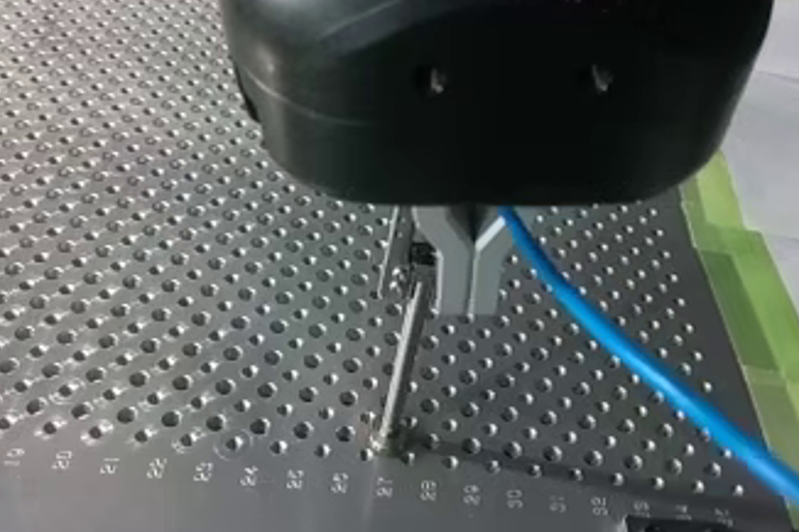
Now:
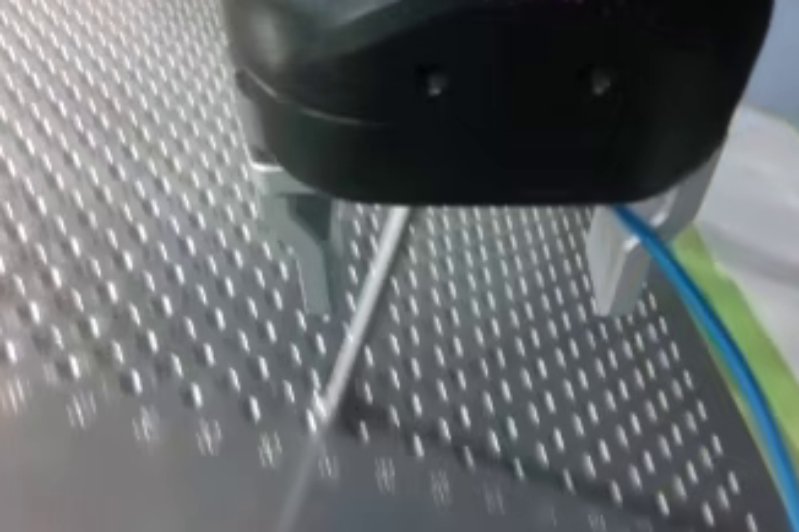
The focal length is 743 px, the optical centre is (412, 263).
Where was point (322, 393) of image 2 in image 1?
[376, 428]
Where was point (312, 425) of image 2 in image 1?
[370, 460]
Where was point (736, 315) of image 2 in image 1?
[758, 277]
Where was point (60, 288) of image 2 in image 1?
[172, 369]
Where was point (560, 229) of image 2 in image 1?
[588, 214]
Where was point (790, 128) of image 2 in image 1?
out of view
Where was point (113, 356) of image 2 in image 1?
[219, 424]
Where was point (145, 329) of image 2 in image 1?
[239, 395]
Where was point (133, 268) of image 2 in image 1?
[223, 339]
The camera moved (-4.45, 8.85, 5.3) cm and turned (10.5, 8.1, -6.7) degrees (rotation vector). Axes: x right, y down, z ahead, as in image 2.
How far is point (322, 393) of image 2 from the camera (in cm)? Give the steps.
Match in image 1: (376, 428)
Lens distortion: small
Corrected for the turn = (376, 428) rotated by (-10.5, -8.1, 6.7) degrees = (235, 571)
Parallax in y = 571 - 393 = 178 px
Pixels from centre = 571 - 263 = 308 px
Depth = (focal length * move down - pixels from centre * move ahead) / parallax = (743 * 8.85 - 308 * 5.3) / 178 = (6575.55 - 1632.4) / 178 = 4943.15 / 178 = 27.8 cm
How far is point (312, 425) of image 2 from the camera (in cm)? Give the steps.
Match in image 1: (370, 460)
Lens distortion: small
Corrected for the turn = (370, 460) rotated by (-10.5, -8.1, 6.7) degrees = (223, 608)
Parallax in y = 608 - 425 = 183 px
Pixels from centre = 608 - 263 = 345 px
Depth = (focal length * move down - pixels from centre * move ahead) / parallax = (743 * 8.85 - 345 * 5.3) / 183 = (6575.55 - 1828.5) / 183 = 4747.05 / 183 = 25.9 cm
